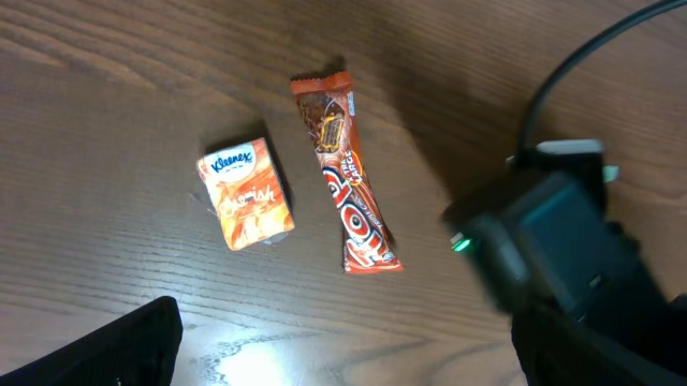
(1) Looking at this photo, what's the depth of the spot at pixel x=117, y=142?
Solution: I'd estimate 26.2 cm.
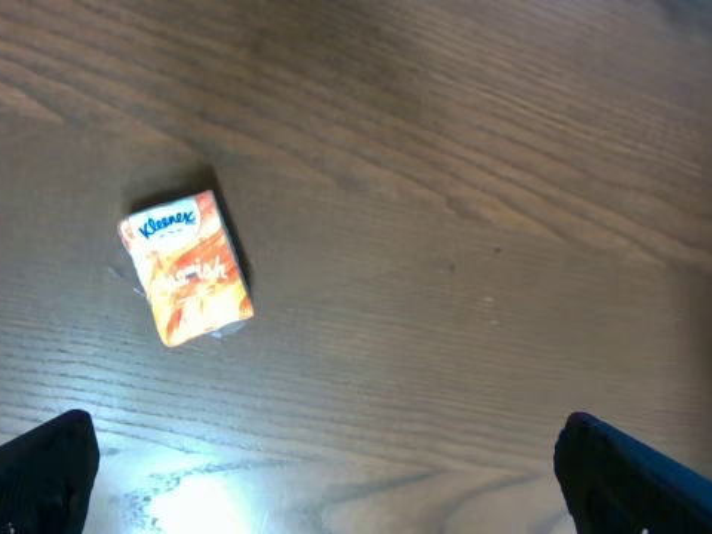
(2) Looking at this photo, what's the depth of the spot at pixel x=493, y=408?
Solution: I'd estimate 36.2 cm.
